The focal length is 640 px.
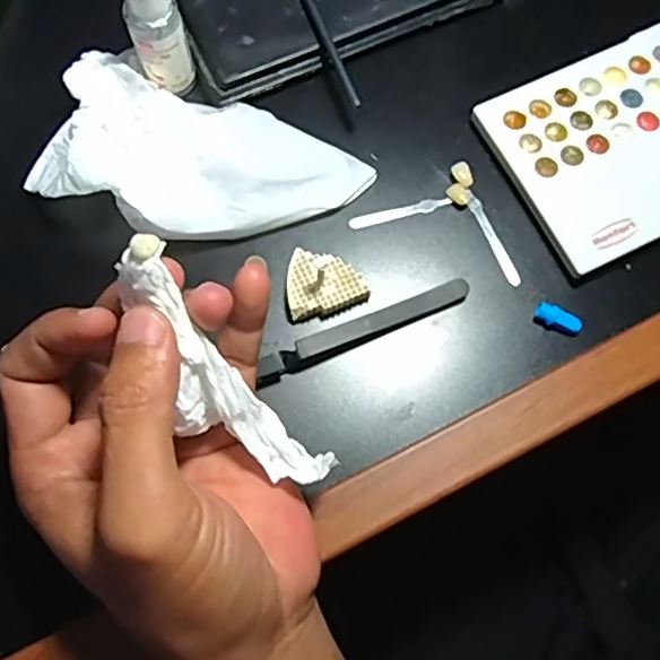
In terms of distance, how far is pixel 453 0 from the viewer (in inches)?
12.36

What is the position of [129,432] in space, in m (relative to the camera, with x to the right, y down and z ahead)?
(-0.054, 0.027, 0.170)

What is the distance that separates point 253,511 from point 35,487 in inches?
2.72

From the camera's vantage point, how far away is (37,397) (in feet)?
0.675

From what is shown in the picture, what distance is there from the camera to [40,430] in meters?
0.206

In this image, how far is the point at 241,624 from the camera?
0.605ft

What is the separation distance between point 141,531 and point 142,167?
0.165 m

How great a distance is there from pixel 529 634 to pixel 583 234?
1.213 feet

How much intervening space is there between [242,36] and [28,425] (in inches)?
7.99

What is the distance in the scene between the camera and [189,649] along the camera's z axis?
18.2 cm

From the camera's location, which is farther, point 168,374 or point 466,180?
point 466,180

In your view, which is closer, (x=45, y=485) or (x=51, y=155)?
(x=45, y=485)

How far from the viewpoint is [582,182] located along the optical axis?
0.284 metres

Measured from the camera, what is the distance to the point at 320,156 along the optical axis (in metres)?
0.296

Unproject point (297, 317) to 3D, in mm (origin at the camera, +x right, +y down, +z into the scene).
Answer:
(-14, -6, 270)

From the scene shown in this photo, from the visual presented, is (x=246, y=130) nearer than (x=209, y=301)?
No

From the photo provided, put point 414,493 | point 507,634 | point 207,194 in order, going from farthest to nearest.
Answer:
1. point 507,634
2. point 207,194
3. point 414,493

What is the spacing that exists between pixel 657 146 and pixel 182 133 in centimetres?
21.6

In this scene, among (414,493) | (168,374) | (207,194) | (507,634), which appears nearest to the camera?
(168,374)

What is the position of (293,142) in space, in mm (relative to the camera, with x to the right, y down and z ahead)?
(-17, -88, 298)

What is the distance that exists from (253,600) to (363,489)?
76 millimetres

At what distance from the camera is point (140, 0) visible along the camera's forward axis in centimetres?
25.6

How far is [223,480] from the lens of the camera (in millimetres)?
221
